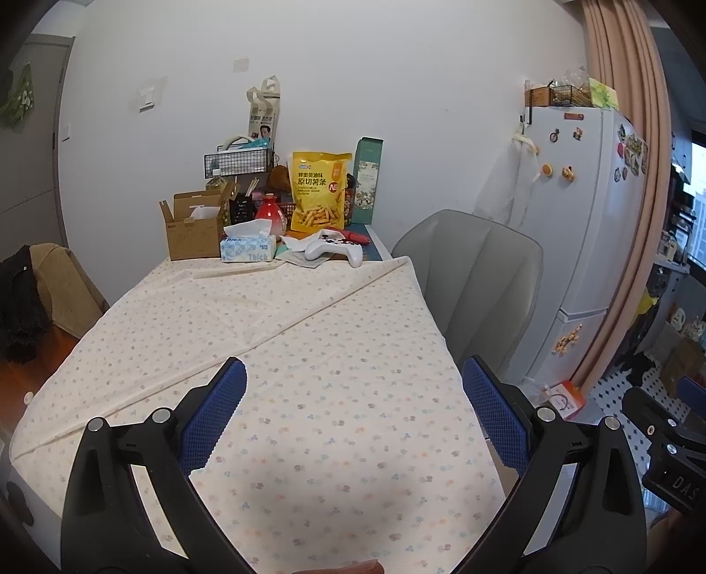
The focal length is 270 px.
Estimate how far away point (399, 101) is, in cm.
95.2
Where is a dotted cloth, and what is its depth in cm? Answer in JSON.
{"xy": [351, 451], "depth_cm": 26.5}
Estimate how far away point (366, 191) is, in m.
1.046
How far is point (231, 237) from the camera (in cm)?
65.9
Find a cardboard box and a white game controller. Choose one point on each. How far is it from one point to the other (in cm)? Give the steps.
Cardboard box: pixel (189, 238), depth ≈ 64.6 cm
White game controller: pixel (322, 246), depth ≈ 71.4 cm
Offset across the image ≈ 36.9 cm
Depth offset = 71.4 - 64.6 = 6.8 cm
Total distance = √(offset across the image² + depth offset²) = √(36.9² + 6.8²) = 37.5 cm
